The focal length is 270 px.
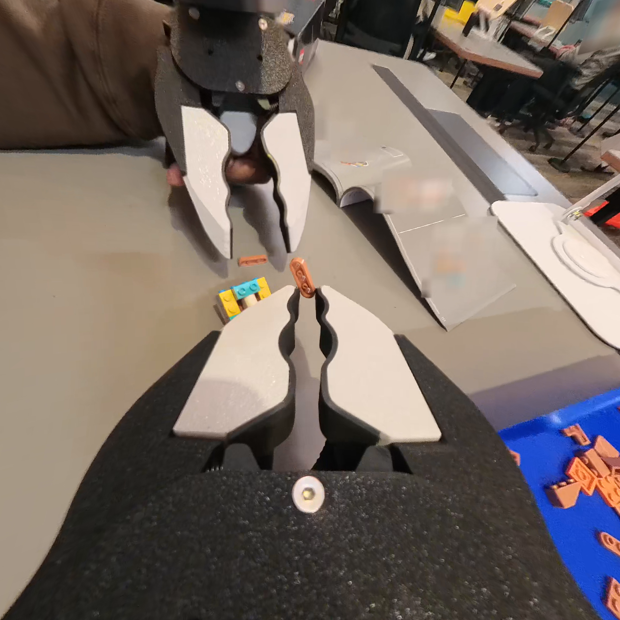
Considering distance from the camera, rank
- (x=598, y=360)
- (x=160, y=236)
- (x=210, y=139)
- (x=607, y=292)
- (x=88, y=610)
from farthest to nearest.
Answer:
1. (x=607, y=292)
2. (x=598, y=360)
3. (x=160, y=236)
4. (x=210, y=139)
5. (x=88, y=610)

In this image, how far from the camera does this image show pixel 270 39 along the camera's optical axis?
16.8 cm

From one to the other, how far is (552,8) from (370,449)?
216.86 inches

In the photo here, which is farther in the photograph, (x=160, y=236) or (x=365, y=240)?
(x=365, y=240)

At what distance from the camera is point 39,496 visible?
0.126 metres

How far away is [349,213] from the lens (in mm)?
293

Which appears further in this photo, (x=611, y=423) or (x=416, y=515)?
(x=611, y=423)

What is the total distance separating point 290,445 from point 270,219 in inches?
7.75

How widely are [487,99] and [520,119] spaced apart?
0.611m

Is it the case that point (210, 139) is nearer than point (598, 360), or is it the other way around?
point (210, 139)

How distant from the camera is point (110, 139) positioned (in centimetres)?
25.0

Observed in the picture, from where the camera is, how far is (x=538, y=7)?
3.820 meters

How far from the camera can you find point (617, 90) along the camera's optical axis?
315.7 centimetres

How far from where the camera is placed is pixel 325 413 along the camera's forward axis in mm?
74

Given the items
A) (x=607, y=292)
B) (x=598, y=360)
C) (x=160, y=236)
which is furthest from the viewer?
(x=607, y=292)

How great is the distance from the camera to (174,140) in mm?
160

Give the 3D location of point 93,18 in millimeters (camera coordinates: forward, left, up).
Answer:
(186, 154, 206)

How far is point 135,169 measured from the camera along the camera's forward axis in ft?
0.829

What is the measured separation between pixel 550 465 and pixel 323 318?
211 millimetres

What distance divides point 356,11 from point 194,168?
2353mm

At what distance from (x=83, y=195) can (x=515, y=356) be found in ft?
1.298

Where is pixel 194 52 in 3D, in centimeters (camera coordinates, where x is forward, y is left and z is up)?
(15.6, 6.8, 15.2)

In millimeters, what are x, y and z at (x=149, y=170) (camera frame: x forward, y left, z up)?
(256, 155, 135)
